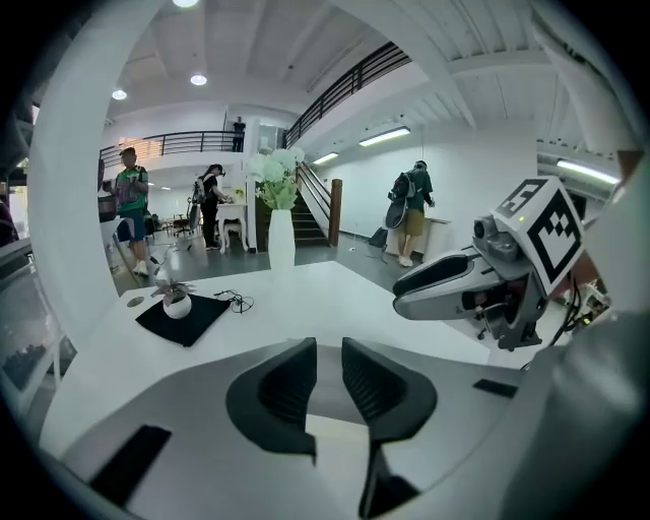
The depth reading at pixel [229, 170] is 377 cm.
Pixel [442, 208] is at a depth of 215 cm.
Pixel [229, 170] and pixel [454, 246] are 588 cm apart.
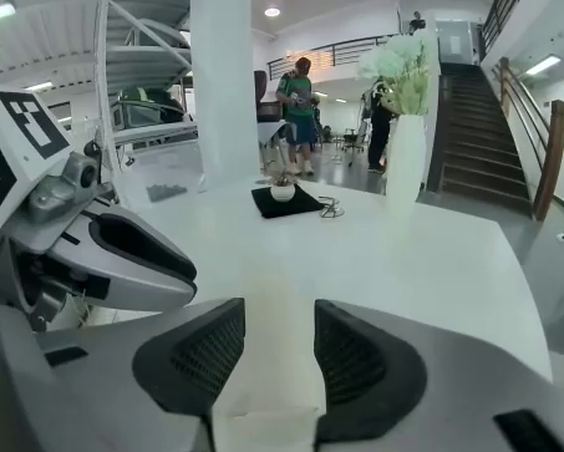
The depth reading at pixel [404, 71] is 22 cm.
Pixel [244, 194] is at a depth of 55 cm.
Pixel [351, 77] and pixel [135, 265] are 649 cm apart.
